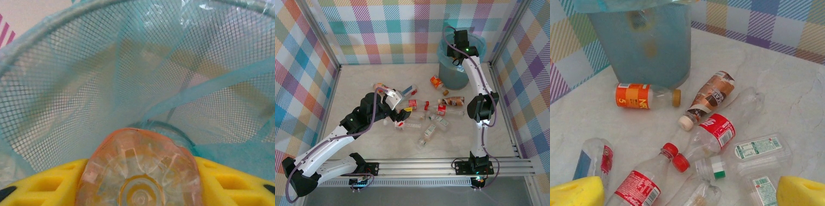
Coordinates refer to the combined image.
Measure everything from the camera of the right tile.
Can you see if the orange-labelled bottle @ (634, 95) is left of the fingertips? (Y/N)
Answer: Y
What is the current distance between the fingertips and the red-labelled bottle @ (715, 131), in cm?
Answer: Approx. 30.6 cm
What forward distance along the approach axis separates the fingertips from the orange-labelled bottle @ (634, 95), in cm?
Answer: Approx. 38.1 cm
